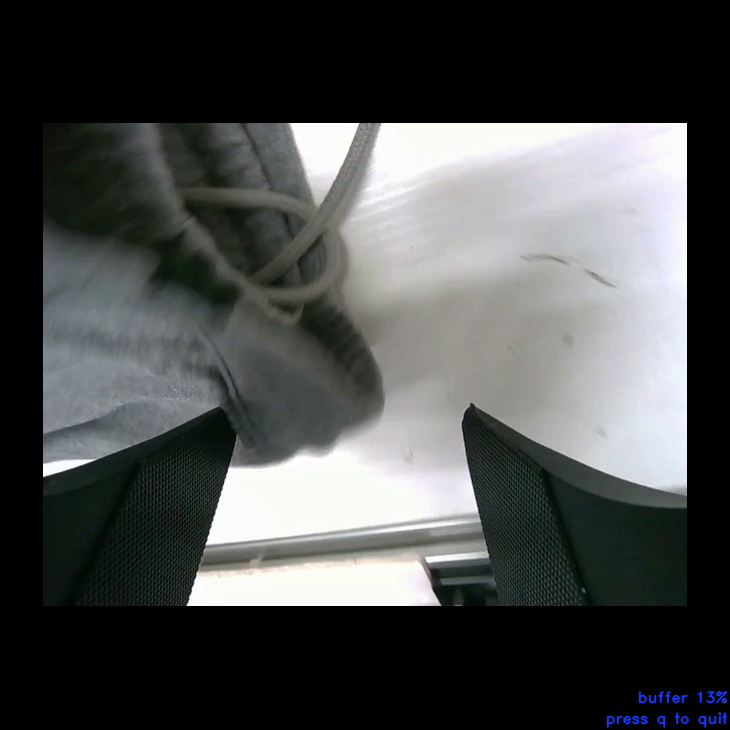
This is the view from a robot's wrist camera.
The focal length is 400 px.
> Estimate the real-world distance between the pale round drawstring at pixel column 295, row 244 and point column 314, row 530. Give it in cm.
about 19.1 cm
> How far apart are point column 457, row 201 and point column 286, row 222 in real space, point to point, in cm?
about 6.1 cm
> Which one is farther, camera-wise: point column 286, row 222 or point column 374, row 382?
point column 374, row 382
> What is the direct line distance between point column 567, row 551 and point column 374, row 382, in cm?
about 11.4 cm
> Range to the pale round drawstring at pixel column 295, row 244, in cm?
about 14.5 cm
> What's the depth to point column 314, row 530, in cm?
about 26.0 cm
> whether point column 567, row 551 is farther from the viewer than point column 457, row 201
no
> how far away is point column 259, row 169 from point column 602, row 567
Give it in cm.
about 14.2 cm
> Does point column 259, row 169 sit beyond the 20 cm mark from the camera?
no
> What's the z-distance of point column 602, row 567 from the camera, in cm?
about 6.4 cm
